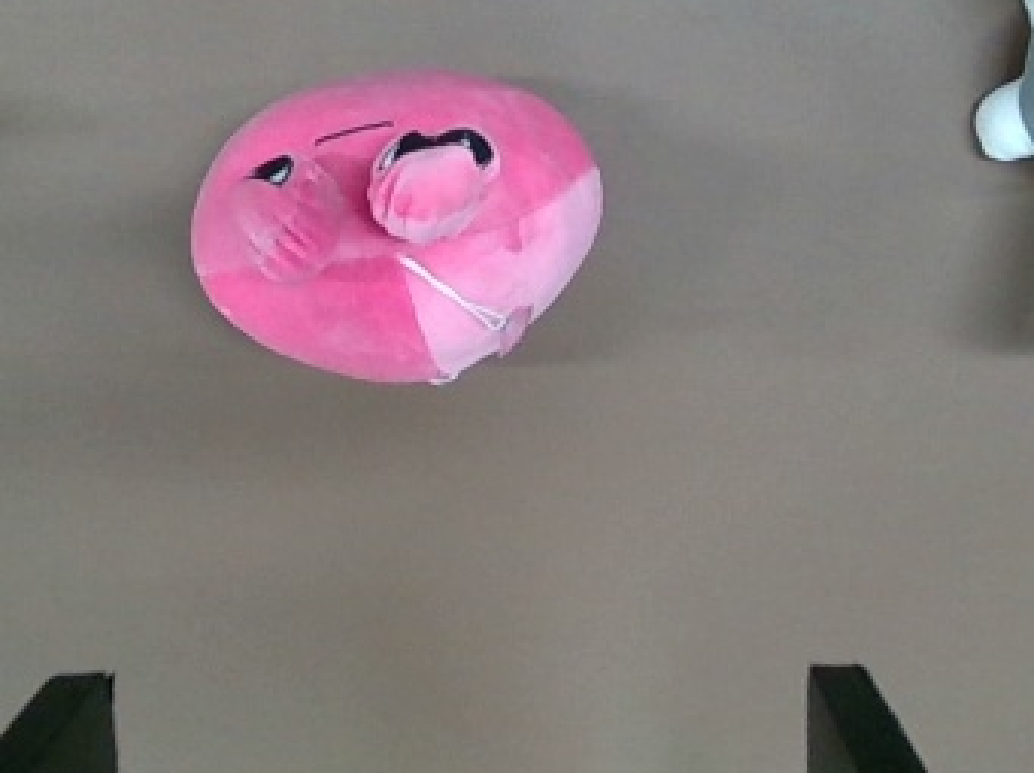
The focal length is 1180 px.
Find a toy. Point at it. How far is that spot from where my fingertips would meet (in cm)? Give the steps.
Where the fingertips would meet: pixel (463, 689), depth ≈ 16.4 cm
Toy: pixel (395, 219), depth ≈ 44.1 cm
Forward = object depth - fingertip depth = 44.1 - 16.4 = 27.7 cm
Right of the fingertips ≈ -4.4 cm
Down from the fingertips ≈ -7.6 cm
Total distance = √(forward² + right² + down²) = √(27.7² + (-4.4)² + (-7.6)²) = 29.1 cm
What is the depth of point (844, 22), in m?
0.61
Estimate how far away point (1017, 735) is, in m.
0.70
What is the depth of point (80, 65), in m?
0.62
